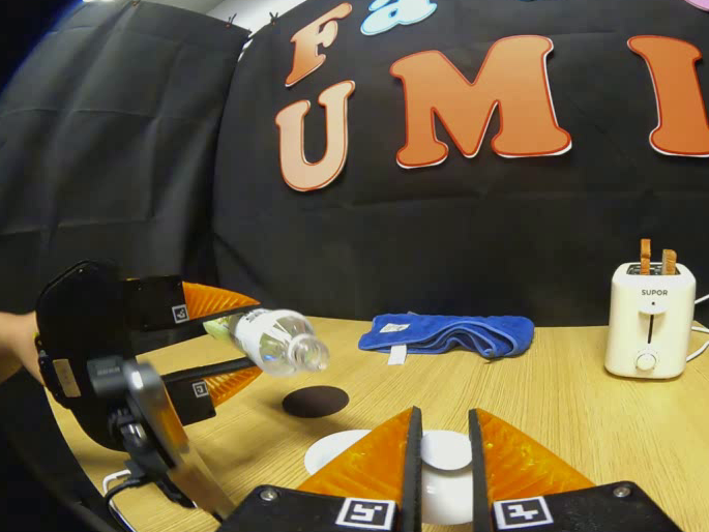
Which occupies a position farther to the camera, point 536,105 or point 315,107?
point 315,107

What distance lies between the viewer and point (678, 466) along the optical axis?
121 mm

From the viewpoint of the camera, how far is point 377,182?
0.747 meters

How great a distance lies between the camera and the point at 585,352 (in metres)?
0.427

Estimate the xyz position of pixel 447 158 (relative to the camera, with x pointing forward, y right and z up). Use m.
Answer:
(0.632, 0.183, 0.254)

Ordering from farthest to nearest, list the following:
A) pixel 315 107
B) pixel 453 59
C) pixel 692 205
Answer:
1. pixel 315 107
2. pixel 453 59
3. pixel 692 205

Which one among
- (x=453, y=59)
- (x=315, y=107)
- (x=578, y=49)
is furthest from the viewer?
(x=315, y=107)

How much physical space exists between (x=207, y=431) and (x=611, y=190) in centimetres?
75.9

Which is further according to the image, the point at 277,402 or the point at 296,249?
the point at 296,249

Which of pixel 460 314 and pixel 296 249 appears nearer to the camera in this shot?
pixel 460 314

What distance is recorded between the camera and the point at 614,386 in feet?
0.978

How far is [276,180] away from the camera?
96.3cm

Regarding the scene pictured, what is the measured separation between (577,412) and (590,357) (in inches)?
6.86

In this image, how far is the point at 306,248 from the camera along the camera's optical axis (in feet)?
2.964

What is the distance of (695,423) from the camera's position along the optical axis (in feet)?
0.513

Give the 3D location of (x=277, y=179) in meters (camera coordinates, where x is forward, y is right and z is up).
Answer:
(0.960, -0.244, 0.291)

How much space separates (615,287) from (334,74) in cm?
92.3

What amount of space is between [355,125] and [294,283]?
512 millimetres

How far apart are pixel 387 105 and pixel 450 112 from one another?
174 mm

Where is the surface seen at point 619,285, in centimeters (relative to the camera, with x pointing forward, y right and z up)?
(31.7, 32.9, -2.9)

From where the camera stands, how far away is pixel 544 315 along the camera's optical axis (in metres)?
0.572

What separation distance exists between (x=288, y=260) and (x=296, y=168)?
11.75 inches

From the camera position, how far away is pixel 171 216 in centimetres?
101.6
